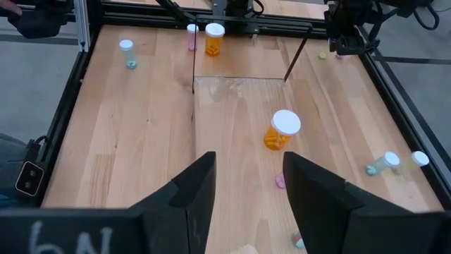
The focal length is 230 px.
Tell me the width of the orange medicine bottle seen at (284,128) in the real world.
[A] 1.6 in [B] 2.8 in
[A]
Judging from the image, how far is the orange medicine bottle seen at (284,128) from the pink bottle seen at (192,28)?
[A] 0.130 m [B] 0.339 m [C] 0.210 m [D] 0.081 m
[B]
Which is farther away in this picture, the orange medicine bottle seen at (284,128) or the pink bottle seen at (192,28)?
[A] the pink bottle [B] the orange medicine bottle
[A]
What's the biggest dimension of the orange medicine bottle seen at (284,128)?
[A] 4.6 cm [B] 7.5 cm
[B]
